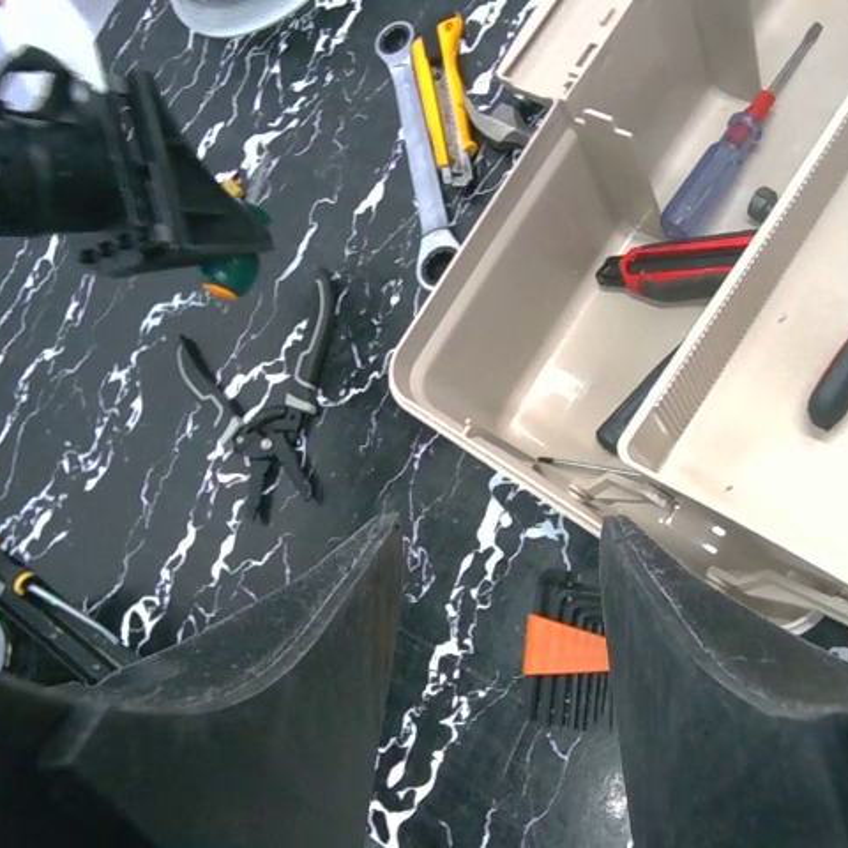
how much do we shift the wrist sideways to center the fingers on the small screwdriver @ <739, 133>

Roughly 0.140 metres to the right.

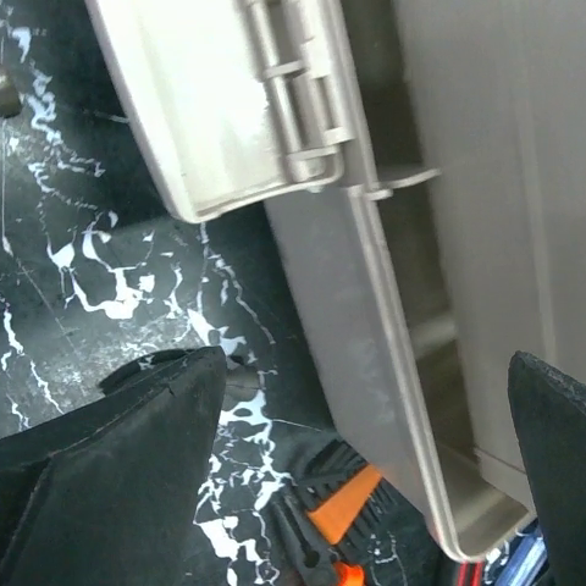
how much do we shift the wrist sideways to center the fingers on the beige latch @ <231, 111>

Roughly 0.035 metres to the left.

